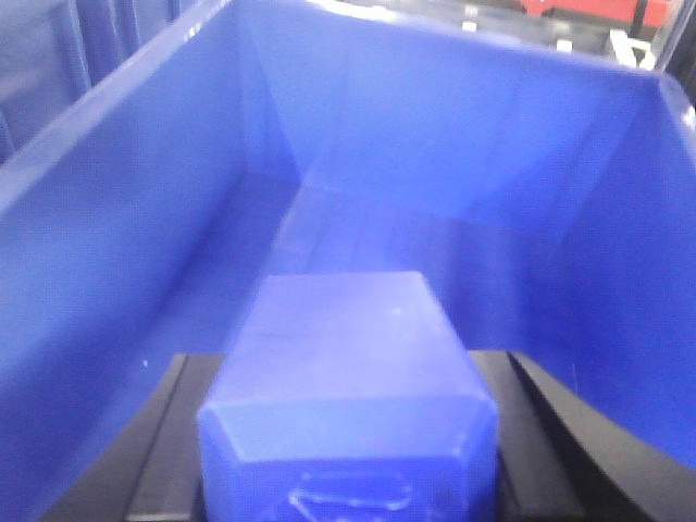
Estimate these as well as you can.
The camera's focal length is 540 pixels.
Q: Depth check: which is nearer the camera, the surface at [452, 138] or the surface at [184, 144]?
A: the surface at [184, 144]
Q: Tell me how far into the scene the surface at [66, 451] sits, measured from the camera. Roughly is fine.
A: 309 mm
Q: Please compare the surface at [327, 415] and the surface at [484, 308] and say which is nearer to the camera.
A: the surface at [327, 415]
